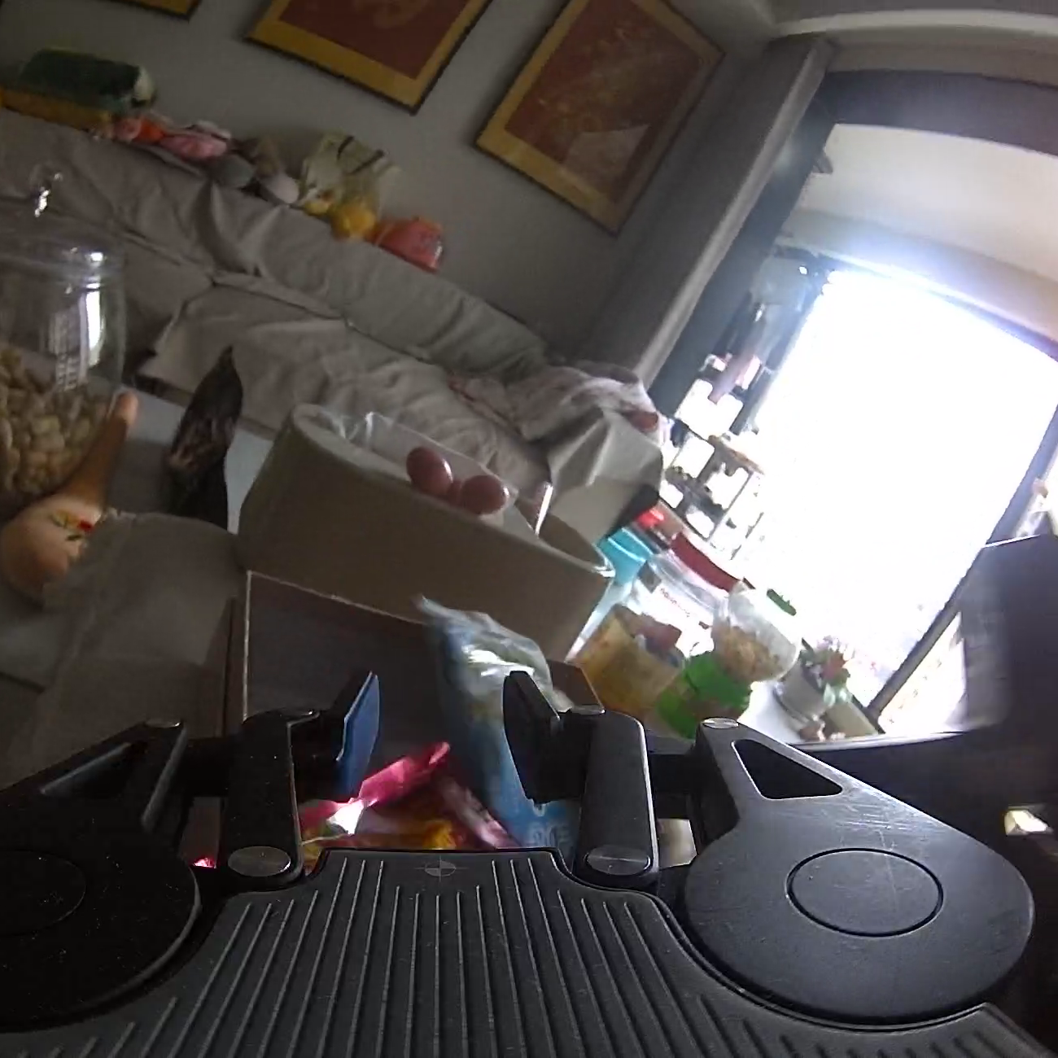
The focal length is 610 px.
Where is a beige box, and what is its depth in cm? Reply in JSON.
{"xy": [334, 523], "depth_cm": 33.1}
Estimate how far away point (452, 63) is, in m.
1.671
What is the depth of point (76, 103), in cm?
127.9
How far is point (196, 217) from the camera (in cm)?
158.9
